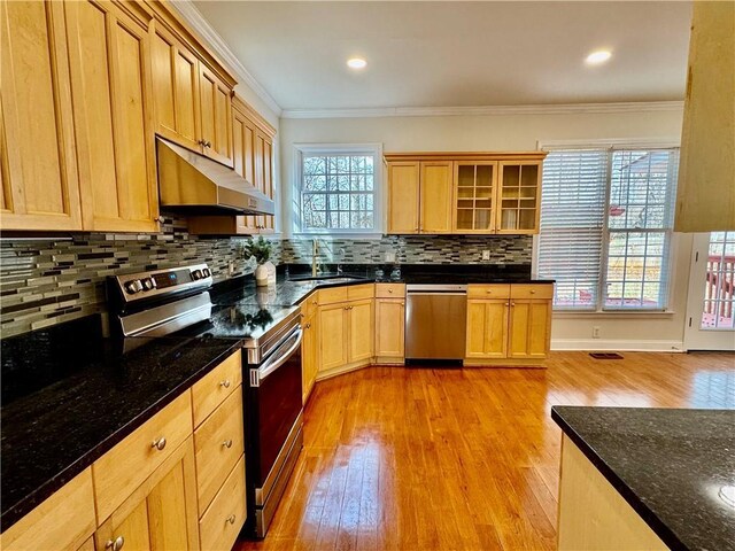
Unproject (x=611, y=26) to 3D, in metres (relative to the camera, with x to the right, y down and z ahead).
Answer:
(1.70, -1.74, 2.46)

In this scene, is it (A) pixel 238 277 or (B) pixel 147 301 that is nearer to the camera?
(B) pixel 147 301

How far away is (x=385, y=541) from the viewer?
1.57 meters

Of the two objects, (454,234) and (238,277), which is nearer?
(238,277)

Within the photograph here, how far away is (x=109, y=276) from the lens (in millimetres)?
1588

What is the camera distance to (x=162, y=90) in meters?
1.50

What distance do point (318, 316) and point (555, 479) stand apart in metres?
2.04

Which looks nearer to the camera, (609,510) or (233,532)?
(609,510)

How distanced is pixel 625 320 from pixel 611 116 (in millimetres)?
2349

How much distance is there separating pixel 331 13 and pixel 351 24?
0.59 ft

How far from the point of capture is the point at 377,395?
3008mm

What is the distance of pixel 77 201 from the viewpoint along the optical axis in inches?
41.9

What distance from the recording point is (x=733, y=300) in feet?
13.1

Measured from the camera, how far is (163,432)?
98 cm

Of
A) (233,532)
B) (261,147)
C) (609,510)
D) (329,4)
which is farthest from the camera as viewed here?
(261,147)

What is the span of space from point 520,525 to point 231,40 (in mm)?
3512

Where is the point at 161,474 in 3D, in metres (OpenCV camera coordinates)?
(-0.57, 0.55, 0.98)

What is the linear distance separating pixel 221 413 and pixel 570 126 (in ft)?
14.7

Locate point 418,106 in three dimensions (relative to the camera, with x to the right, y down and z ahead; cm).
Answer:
(57, -189, 393)

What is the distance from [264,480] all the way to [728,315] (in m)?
5.25

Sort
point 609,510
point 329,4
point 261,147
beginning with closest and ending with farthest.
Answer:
point 609,510, point 329,4, point 261,147

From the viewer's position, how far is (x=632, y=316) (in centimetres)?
414

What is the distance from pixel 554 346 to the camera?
166 inches
